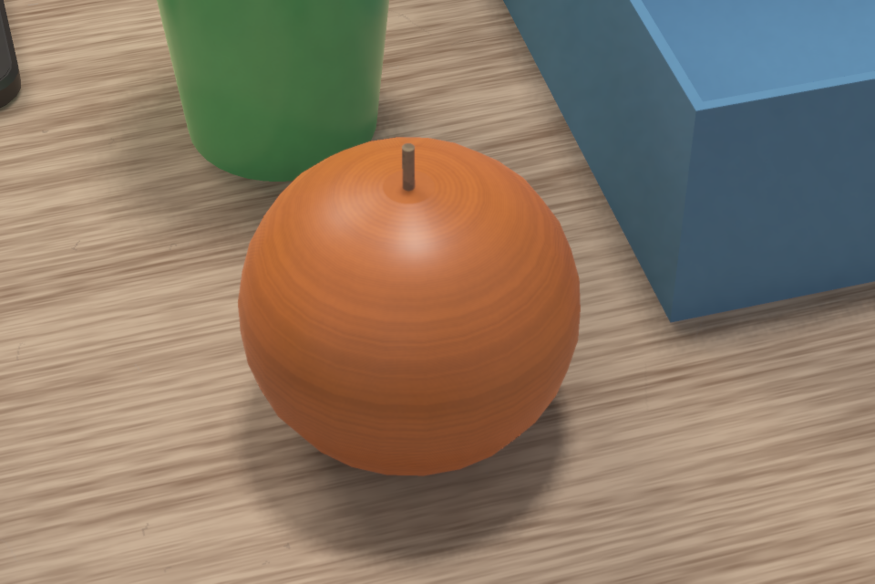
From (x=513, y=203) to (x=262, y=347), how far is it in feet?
0.191

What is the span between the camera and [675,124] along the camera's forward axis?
1.388 feet

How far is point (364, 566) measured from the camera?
1.319 feet

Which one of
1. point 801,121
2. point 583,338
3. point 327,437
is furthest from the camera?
point 583,338

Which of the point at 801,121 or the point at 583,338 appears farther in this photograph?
the point at 583,338

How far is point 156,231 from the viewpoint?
475mm

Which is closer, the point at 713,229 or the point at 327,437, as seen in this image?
the point at 327,437

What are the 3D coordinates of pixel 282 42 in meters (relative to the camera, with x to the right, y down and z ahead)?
(-0.036, -0.058, 0.453)

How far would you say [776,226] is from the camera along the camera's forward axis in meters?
0.441

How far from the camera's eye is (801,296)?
0.459 m

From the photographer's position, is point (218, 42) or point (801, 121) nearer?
point (801, 121)

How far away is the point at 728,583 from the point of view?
39.9 cm

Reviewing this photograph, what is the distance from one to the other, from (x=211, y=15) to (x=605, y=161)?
102mm

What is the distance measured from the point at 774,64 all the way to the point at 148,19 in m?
0.170

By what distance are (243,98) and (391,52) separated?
0.071m

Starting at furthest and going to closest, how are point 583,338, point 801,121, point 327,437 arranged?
point 583,338 → point 801,121 → point 327,437

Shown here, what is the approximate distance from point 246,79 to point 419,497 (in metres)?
0.113

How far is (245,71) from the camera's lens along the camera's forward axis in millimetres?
460

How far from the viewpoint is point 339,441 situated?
0.391 m

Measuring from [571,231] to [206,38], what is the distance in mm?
99

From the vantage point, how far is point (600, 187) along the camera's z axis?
0.487 meters

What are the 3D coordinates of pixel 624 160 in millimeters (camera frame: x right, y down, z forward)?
(44, -31, 463)

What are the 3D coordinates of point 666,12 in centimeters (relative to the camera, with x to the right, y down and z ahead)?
(6.3, -7.6, 53.5)
